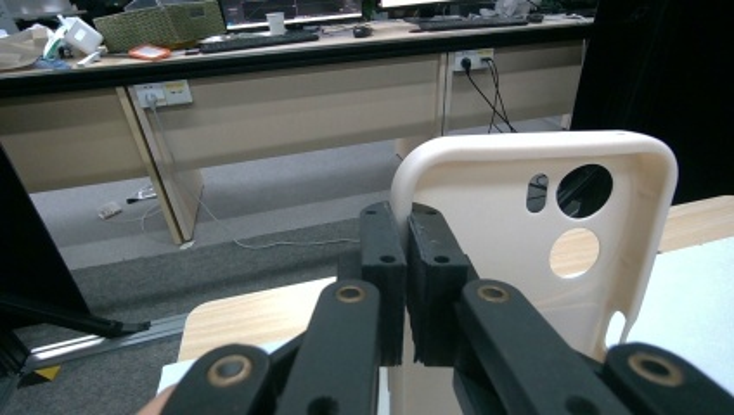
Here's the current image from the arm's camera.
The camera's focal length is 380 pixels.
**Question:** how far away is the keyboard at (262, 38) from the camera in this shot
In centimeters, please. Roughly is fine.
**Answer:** 144 cm

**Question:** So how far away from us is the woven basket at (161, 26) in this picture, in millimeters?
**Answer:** 1311 mm

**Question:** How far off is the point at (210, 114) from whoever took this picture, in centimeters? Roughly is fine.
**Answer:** 140 cm

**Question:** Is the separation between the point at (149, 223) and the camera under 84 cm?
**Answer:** no

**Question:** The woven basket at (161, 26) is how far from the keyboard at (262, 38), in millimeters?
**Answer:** 345 mm

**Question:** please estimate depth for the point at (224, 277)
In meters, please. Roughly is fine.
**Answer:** 1.42 m

